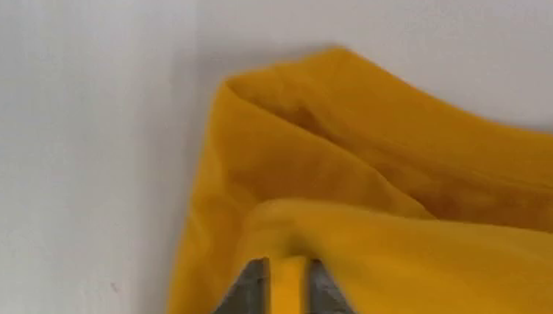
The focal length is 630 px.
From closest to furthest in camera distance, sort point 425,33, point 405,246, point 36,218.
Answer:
point 405,246
point 36,218
point 425,33

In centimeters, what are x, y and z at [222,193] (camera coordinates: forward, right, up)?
(21.5, -1.8, -1.3)

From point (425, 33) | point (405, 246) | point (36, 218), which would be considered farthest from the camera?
point (425, 33)

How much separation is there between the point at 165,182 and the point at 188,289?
3.8 cm

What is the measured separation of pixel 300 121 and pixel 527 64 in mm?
92

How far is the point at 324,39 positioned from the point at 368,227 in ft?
0.24

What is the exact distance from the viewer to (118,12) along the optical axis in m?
0.21

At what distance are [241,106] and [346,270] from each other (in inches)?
2.60

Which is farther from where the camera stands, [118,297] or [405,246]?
[118,297]

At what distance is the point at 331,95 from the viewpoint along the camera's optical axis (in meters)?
0.23

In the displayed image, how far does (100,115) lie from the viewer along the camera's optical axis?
213 millimetres

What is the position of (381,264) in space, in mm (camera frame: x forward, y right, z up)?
(185, 31, -32)

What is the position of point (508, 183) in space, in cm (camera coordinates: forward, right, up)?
(24.0, 8.9, -1.0)

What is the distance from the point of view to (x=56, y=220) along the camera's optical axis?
0.699 feet

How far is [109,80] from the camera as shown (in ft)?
0.70

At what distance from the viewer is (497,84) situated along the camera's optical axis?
24.1cm

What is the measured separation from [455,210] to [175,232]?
0.343 feet

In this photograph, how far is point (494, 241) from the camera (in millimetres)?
194

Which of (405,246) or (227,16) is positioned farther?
(227,16)

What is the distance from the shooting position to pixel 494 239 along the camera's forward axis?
0.19 metres

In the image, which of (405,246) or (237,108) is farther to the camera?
(237,108)

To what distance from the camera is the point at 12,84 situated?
20.6 centimetres

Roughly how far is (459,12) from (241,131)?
9.3cm
